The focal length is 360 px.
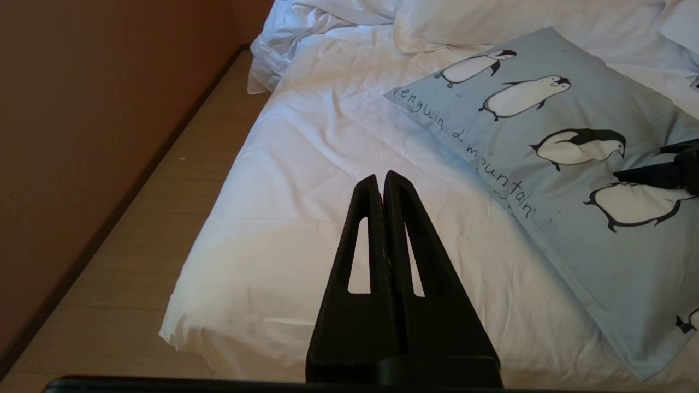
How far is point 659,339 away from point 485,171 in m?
0.29

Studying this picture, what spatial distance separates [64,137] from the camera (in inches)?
44.47

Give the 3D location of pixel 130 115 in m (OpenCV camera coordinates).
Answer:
(-0.878, -0.336, 1.422)

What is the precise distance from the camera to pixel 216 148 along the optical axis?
1.61 m

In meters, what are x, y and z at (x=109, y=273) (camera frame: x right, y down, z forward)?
(-0.791, 0.246, 1.166)

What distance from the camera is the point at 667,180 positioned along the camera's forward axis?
38.1 centimetres

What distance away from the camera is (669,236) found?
36.5cm

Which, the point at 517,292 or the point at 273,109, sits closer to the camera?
the point at 517,292

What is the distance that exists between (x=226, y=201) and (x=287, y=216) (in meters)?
0.12

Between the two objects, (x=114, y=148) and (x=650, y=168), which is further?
(x=114, y=148)

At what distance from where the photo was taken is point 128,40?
1.40 metres

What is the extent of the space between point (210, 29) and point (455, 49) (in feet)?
5.41

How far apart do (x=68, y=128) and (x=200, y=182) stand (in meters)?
0.46

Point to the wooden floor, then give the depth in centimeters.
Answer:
(164, 230), 128.4 centimeters

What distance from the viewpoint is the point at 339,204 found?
0.56 meters

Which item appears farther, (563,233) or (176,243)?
(176,243)

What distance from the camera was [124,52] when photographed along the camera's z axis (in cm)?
138.4

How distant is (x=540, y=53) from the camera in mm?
599
